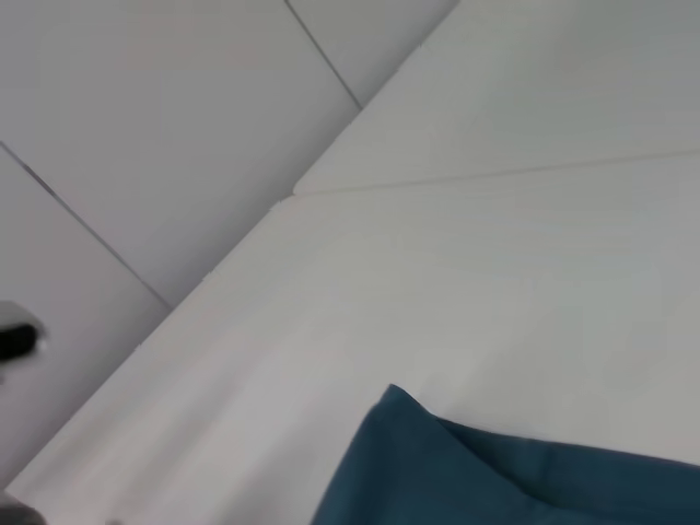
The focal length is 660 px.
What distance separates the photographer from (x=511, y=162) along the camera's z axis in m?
0.551

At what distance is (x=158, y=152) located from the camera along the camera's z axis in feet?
2.718

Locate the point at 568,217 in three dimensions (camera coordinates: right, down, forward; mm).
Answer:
(142, -33, 445)

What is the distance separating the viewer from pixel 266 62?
88.5 centimetres

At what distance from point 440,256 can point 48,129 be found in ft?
1.666

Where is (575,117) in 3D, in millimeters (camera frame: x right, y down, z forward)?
(178, -120, 540)

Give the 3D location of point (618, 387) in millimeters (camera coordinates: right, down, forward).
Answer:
(125, 58, 319)

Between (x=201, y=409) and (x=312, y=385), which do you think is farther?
(x=201, y=409)

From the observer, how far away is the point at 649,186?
41.7 cm

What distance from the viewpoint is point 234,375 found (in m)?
0.577

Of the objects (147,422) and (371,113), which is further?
(371,113)

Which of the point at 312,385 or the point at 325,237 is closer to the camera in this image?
the point at 312,385

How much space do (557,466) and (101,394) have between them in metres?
0.586

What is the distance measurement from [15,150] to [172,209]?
185 millimetres

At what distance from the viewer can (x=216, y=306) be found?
0.727 meters

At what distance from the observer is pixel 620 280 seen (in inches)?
14.60

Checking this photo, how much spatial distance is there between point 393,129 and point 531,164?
0.297m

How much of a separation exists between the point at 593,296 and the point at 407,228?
23.1 cm

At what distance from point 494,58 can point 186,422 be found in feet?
1.686

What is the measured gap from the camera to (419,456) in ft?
1.171

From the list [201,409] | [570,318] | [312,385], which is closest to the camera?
[570,318]

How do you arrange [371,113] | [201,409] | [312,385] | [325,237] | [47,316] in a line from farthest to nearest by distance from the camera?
[371,113] → [47,316] → [325,237] → [201,409] → [312,385]

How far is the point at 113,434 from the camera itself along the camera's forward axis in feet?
2.102
